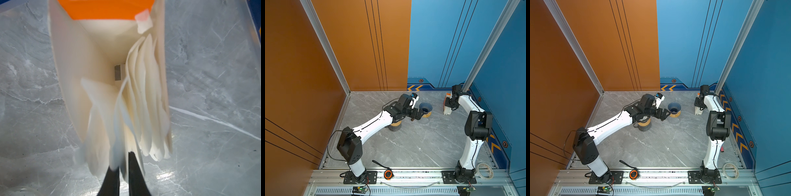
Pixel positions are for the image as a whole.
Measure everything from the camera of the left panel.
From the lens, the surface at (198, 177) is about 176 millimeters away.
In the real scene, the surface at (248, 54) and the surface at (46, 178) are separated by 373 millimeters, point to point.
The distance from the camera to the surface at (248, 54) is 170 millimeters.
